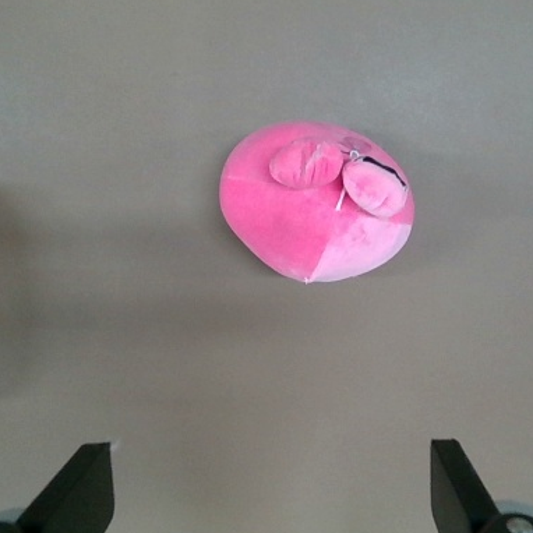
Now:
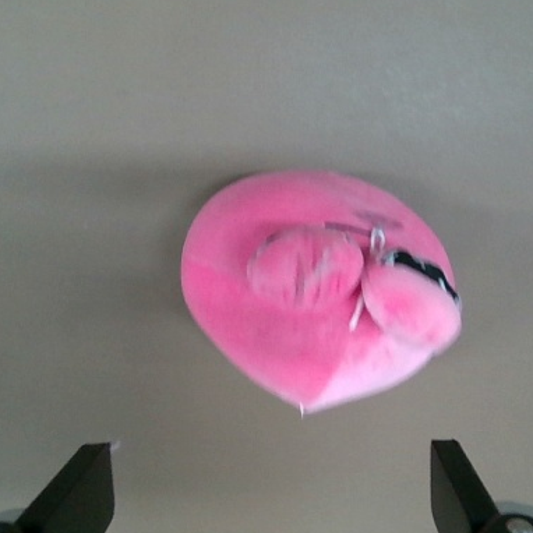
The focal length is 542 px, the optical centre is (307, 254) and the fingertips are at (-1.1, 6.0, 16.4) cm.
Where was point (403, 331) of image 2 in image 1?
[370, 203]
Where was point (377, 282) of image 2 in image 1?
[351, 171]
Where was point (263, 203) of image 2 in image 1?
[277, 135]
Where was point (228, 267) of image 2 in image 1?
[255, 177]
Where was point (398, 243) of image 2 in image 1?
[367, 154]
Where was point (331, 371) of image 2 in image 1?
[325, 241]
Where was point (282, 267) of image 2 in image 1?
[292, 159]
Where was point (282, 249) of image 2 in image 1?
[292, 148]
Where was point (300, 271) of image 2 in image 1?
[303, 160]
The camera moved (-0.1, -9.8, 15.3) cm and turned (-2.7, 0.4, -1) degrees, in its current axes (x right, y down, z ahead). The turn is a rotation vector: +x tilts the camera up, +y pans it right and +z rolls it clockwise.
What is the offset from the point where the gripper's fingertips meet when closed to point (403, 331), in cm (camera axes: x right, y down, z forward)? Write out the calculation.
Match in image 1: (370, 203)
Lens distortion: small
Without the rotation = (370, 203) rotated by (2.7, -0.4, 1) degrees = (368, 178)
Shift in y = 178 − 331 = -153 px
Pixels from centre = 178 − 254 = -76 px
Depth = (focal length × move down − pixels from centre × move ahead) / shift = (542 × (-9.8) − (-76) × 15.3) / (-153) = (-5311.6 − (-1162.8)) / (-153) = -4148.8 / (-153) = 27.1 cm
Right of the camera = (x − centre x) × depth / focal length = (403 − 307) × 27.1 / 542 = 4.8 cm
Down from the camera = (y − centre y) × depth / focal length = (331 − 254) × 27.1 / 542 = 3.9 cm
From the fingertips = (right, down, depth) − fingertips = (4.8, 3.9, 27.1) − (-1.1, 6.0, 16.4) = (5.9, -2.1, 10.7) cm
Between the fingers? no
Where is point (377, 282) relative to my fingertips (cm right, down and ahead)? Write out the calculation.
Match in image 1: (351, 171)
Lens distortion: small
Without the rotation = (351, 171) rotated by (2.7, -0.4, 1) degrees = (349, 145)
Shift in y = 145 − 282 = -137 px
Pixels from centre = 145 − 254 = -109 px
Depth = (focal length × move down − pixels from centre × move ahead) / shift = (542 × (-9.8) − (-109) × 15.3) / (-137) = (-5311.6 − (-1667.7)) / (-137) = -3643.9 / (-137) = 26.6 cm
Right of the camera = (x − centre x) × depth / focal length = (377 − 307) × 26.6 / 542 = 3.4 cm
Down from the camera = (y − centre y) × depth / focal length = (282 − 254) × 26.6 / 542 = 1.4 cm
From the fingertips = (right, down, depth) − fingertips = (3.4, 1.4, 26.6) − (-1.1, 6.0, 16.4) = (4.5, -4.6, 10.2) cm
Between the fingers? no
